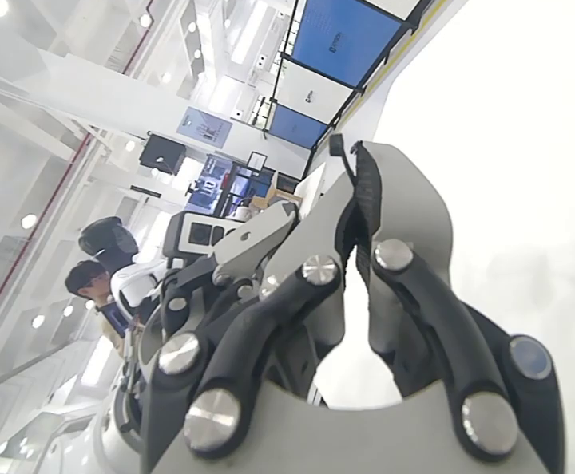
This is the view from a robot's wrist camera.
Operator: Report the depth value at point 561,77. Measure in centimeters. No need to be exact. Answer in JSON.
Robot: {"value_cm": 22}
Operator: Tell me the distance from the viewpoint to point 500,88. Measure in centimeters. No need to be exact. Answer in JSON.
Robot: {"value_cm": 30}
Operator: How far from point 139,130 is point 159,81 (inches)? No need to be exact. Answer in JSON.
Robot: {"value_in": 70}
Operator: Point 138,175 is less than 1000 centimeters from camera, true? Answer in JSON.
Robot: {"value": true}
